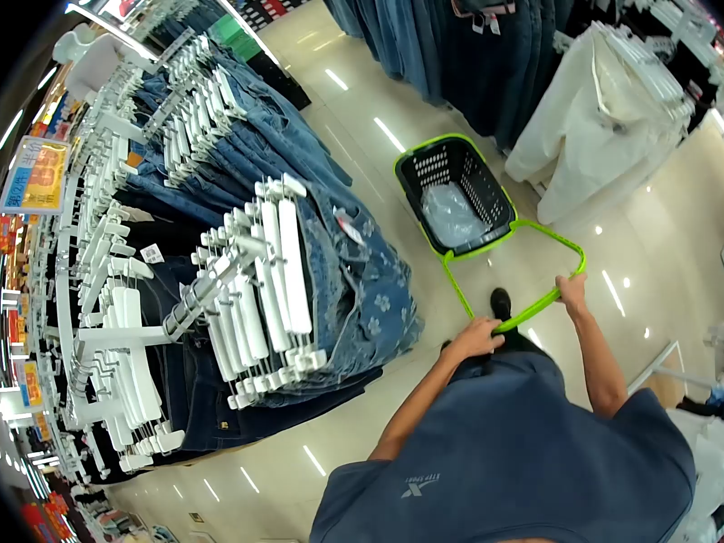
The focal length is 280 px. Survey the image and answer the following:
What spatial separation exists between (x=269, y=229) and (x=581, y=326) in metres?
0.588

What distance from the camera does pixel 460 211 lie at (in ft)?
4.782

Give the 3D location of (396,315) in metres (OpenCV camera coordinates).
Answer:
(0.078, 0.100, 0.625)

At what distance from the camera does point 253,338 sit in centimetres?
38.9

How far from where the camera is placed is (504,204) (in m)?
1.033

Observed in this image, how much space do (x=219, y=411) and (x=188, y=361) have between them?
0.095 meters

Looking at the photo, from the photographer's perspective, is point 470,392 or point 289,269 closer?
point 289,269

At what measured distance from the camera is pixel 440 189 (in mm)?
1495

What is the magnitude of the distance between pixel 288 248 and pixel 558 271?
1455 mm

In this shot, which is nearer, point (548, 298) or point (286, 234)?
point (286, 234)

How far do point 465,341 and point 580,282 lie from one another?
31.4 centimetres

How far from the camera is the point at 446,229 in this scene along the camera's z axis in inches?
56.06

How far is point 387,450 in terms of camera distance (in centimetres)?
38.5

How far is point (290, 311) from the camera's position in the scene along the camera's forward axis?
365 mm

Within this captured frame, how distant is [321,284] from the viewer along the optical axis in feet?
1.448

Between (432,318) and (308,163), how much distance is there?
106.1 cm

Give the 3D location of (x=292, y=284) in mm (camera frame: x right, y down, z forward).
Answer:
(-96, 18, 376)

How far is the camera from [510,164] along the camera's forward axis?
1245mm

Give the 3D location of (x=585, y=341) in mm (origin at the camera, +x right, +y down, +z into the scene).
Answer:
(420, 126, 388)

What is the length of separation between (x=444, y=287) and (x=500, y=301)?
12.09 inches
